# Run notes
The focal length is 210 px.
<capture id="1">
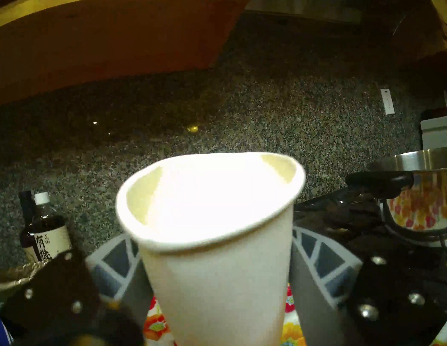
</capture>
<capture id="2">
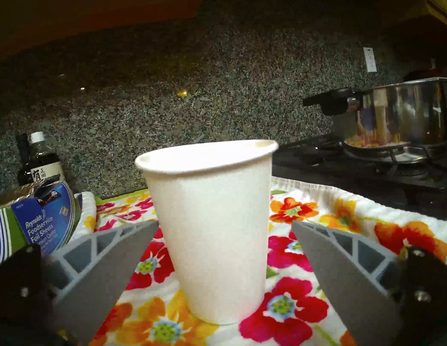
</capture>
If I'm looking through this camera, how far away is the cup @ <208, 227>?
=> 97 mm
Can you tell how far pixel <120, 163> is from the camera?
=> 547 mm
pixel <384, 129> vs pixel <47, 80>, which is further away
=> Pixel <47, 80>
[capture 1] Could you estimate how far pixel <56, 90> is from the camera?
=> 451 mm
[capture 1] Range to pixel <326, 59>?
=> 689 mm
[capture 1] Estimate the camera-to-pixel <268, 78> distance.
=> 618 mm
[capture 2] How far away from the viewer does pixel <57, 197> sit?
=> 266 mm
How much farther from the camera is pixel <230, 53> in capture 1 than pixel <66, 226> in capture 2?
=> 308 mm
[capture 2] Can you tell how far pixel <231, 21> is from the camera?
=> 586 mm
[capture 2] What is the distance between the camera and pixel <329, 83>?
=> 739 mm
